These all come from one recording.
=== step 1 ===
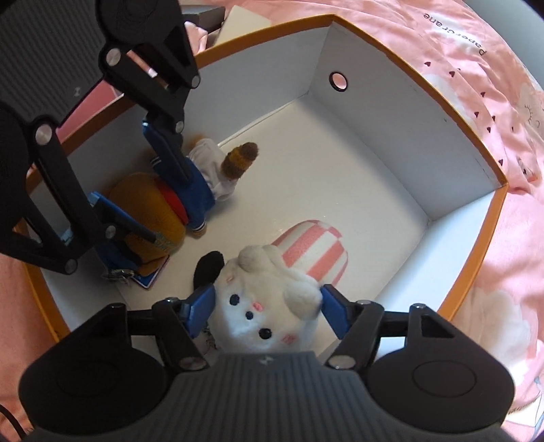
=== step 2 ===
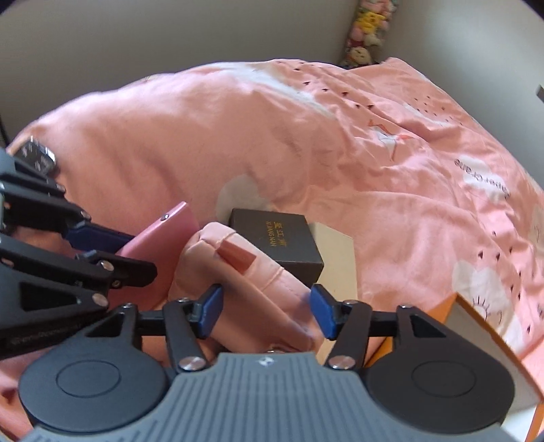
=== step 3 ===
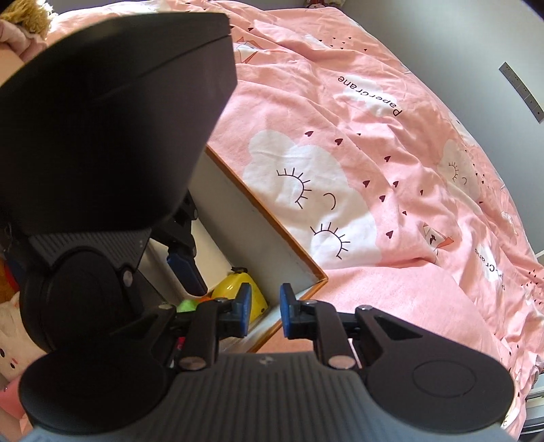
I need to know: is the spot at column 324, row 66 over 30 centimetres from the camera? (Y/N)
Y
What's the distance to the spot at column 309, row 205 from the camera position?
About 33.0 centimetres.
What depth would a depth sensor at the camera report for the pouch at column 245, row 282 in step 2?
Looks like 13.6 centimetres.
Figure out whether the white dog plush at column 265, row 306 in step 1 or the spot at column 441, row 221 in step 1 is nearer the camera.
That's the white dog plush at column 265, row 306 in step 1.
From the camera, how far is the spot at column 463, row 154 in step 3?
I'd estimate 53.7 centimetres.
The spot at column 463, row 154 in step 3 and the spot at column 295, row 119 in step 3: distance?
Around 53.6 centimetres.
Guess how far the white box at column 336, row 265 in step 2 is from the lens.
I'd say 24.3 centimetres.
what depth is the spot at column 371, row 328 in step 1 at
I'd say 7.3 centimetres.
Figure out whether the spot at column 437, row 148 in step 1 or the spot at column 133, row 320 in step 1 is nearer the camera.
The spot at column 133, row 320 in step 1, by the look of it.
